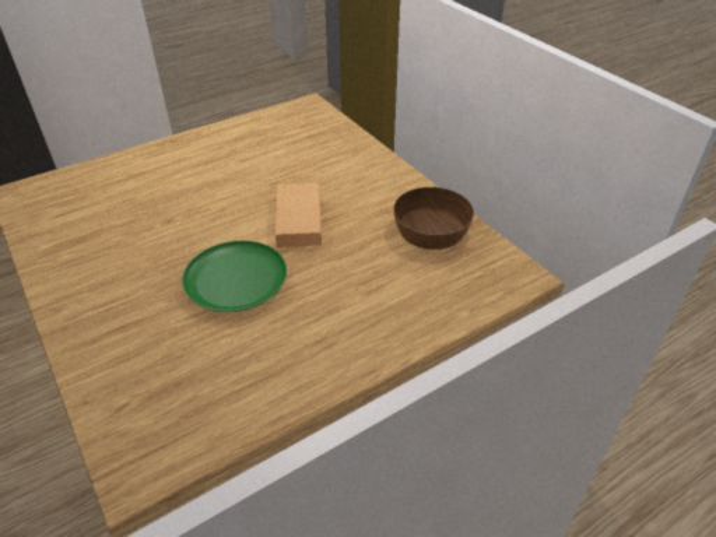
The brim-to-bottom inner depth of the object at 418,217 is 37 mm.
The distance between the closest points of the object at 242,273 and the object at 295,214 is 16 mm.
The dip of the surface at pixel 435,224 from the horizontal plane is 0 deg.
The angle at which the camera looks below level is 42 deg.
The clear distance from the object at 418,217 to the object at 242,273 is 196 mm.
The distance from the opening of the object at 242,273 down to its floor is 11 mm.
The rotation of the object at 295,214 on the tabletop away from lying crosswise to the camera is 86 deg.
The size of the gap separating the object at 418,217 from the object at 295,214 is 123 mm.
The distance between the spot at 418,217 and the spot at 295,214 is 215 mm.
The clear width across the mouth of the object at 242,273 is 156 mm.
